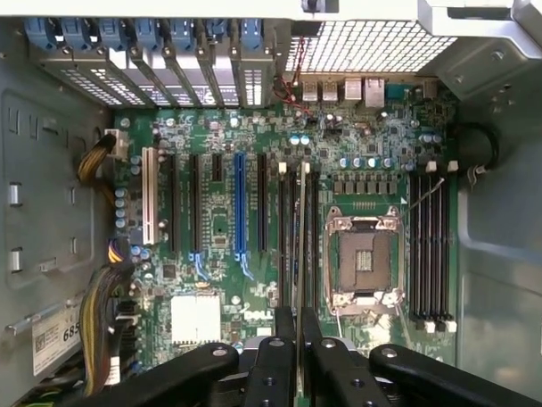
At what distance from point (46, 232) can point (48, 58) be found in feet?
0.360

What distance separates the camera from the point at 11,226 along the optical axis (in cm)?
19.5

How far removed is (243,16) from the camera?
17.7 cm

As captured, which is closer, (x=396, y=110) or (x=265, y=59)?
(x=265, y=59)

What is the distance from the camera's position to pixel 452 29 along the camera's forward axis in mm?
197

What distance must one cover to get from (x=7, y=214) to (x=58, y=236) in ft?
0.171

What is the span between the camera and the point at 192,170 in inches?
12.48

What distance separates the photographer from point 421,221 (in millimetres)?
331

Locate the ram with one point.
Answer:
(301, 234)

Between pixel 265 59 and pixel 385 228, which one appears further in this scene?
pixel 385 228

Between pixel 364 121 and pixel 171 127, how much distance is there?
179 millimetres

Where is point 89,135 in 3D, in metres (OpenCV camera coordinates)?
(-0.151, -0.057, 0.291)

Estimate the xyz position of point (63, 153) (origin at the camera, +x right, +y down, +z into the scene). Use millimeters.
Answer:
(-150, -36, 251)

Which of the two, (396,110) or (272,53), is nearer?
(272,53)

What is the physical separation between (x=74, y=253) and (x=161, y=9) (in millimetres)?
188

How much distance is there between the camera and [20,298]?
203 mm

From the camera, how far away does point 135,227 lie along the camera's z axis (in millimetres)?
321

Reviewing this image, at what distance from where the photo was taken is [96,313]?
9.44 inches
